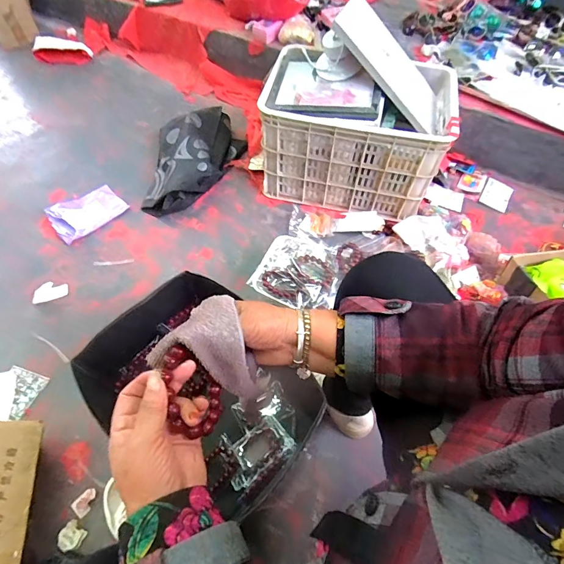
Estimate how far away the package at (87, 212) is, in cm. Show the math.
Edges: (53, 229), (116, 194)
True size ≈ 21.6 cm
Apparent size = sqrt((116 - 53)^2 + (229 - 194)^2) = 72 px
Focal length ≈ 360 px
Depth = focal length * true size / apparent size = 360 * 21.6 / 72 = 108.0 cm
